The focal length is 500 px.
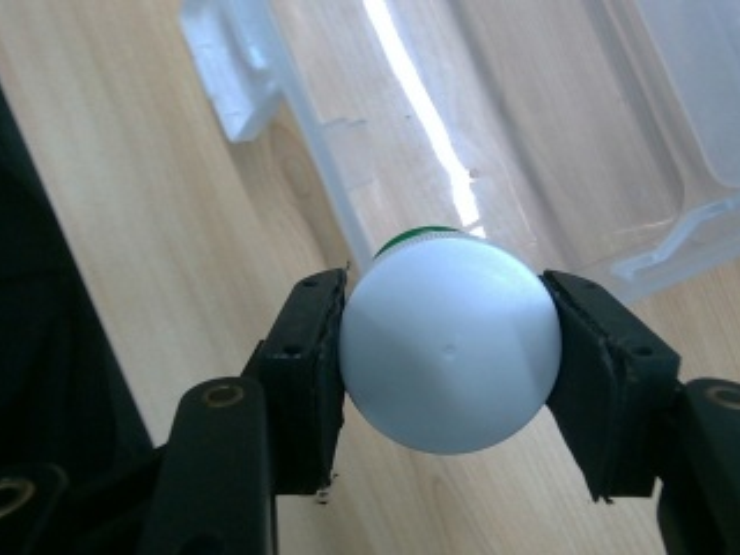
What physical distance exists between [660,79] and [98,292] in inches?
13.25

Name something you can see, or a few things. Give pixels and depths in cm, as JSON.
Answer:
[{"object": "white round-capped bottle", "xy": [447, 348], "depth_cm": 8.5}]

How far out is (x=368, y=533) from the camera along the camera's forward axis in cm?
27.2

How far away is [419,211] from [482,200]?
0.04 meters

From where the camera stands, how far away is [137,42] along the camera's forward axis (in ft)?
0.95

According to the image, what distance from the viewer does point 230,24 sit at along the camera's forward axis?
19.3 centimetres

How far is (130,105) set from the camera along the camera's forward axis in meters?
0.29

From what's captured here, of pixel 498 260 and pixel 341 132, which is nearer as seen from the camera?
pixel 498 260

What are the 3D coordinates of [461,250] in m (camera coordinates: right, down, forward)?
(0.016, -0.005, 0.086)

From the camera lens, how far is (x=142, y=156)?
0.29 metres

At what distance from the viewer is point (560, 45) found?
0.909ft

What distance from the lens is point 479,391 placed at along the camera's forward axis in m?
0.09

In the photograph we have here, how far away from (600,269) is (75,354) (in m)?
0.34

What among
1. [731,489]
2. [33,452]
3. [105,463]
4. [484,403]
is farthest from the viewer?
[105,463]

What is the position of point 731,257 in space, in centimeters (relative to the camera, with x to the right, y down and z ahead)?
(20.3, -1.1, 26.9)

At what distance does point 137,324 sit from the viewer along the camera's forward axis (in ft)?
0.93

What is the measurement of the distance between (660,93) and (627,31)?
40 millimetres

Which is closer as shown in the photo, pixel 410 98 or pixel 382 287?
pixel 382 287
